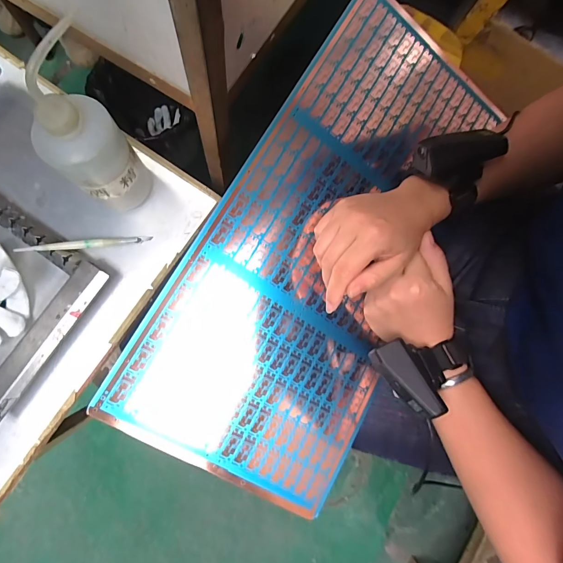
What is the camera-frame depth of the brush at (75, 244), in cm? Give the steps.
Edge pixels: (18, 251), (152, 237)
Real size across the line of sight ≈ 16.3 cm
Apparent size = sqrt((152 - 18)^2 + (251 - 237)^2) = 135 px
Focal length ≈ 340 px
Distance from the camera = focal length * real size / apparent size = 340 * 16.3 / 135 = 41.1 cm
